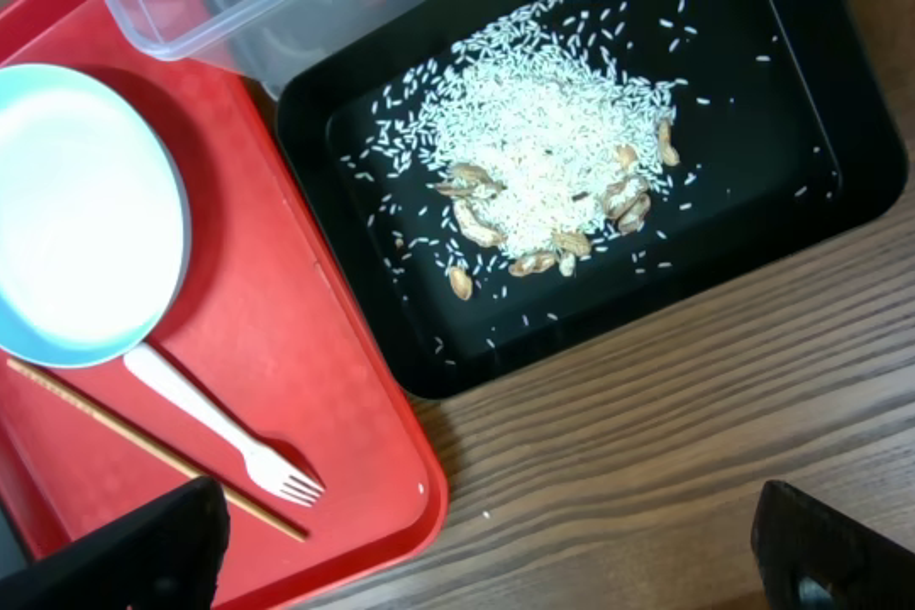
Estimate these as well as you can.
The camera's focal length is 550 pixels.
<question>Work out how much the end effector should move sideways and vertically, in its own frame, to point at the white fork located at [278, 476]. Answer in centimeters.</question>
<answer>Left: 13.7 cm, down: 17.7 cm.</answer>
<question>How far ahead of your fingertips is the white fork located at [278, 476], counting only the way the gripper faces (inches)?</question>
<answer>7.9 in.</answer>
